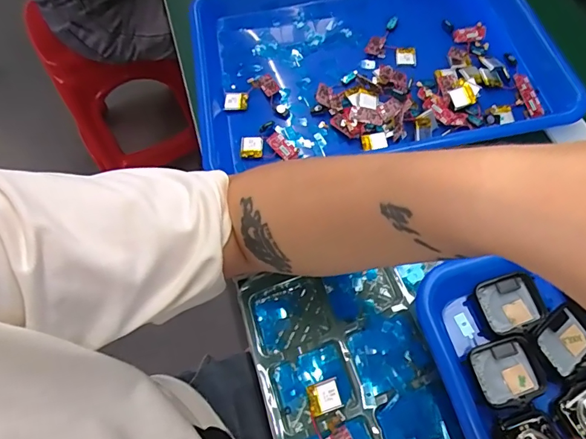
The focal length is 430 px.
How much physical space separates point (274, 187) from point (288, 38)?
29.6 centimetres

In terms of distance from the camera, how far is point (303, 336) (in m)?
0.307

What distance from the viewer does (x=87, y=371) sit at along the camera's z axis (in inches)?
9.51

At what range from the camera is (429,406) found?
0.270 metres

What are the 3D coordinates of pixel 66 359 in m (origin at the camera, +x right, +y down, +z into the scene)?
(-0.110, 0.068, 0.229)

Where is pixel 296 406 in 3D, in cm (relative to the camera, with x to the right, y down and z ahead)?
(0.4, 12.1, 28.8)

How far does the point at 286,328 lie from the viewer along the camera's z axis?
0.309 metres

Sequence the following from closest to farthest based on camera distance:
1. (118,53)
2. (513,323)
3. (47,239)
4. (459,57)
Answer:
1. (47,239)
2. (513,323)
3. (459,57)
4. (118,53)

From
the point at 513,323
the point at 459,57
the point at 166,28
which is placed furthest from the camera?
the point at 166,28

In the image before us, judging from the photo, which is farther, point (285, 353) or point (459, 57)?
point (459, 57)

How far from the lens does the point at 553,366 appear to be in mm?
257

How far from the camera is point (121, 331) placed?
0.241 m

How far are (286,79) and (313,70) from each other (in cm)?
2.8

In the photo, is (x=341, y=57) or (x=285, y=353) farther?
(x=341, y=57)

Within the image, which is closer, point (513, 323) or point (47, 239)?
point (47, 239)

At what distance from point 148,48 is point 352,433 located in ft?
2.865

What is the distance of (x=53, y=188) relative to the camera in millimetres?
221

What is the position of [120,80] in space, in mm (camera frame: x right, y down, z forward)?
(-411, -339, 1068)

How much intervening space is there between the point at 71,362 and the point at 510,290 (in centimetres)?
26.4

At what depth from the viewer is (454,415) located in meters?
0.264

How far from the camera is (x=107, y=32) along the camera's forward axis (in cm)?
87.4

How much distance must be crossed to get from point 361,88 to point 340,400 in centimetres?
25.3

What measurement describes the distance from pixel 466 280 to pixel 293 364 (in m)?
0.130
